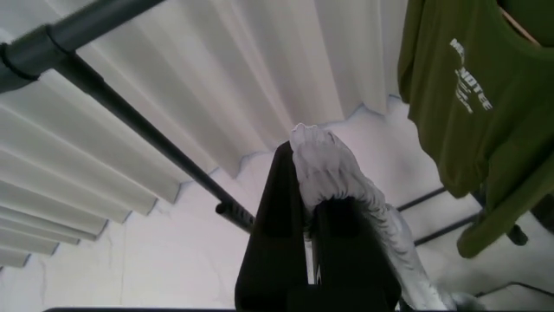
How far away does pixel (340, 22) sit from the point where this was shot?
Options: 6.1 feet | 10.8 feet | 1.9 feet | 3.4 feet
3.4 feet
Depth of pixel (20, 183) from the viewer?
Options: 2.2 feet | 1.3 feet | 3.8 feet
3.8 feet
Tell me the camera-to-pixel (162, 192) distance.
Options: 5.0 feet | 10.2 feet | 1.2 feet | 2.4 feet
5.0 feet
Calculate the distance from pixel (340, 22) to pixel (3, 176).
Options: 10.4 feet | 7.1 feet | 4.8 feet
4.8 feet
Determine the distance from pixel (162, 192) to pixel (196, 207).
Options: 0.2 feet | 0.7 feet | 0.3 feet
0.7 feet
